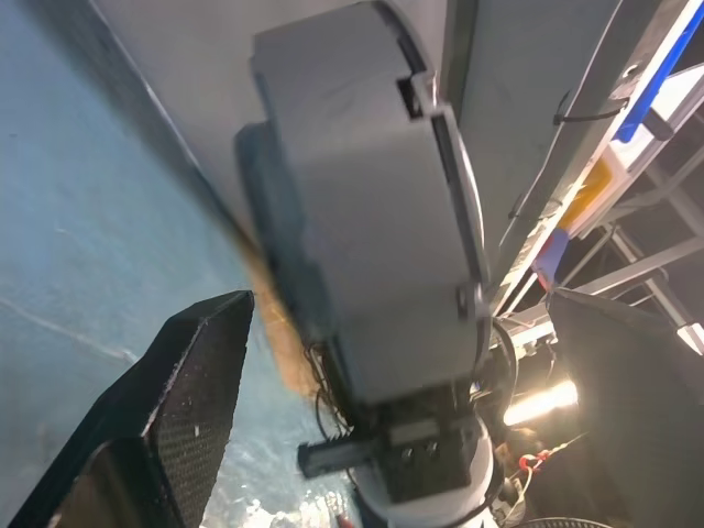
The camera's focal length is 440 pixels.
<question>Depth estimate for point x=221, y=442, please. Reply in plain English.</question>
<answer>The distance between the lens and point x=221, y=442 is 8.5 cm.</answer>
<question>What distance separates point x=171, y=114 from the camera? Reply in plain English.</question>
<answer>The camera is separated from point x=171, y=114 by 64.2 cm.</answer>
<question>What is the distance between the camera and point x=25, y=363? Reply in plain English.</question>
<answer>The z-distance from the camera to point x=25, y=363 is 21.1 cm.</answer>
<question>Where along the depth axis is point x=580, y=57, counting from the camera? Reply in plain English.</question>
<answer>Along the camera's viewing axis, point x=580, y=57 is 29.0 cm out.</answer>
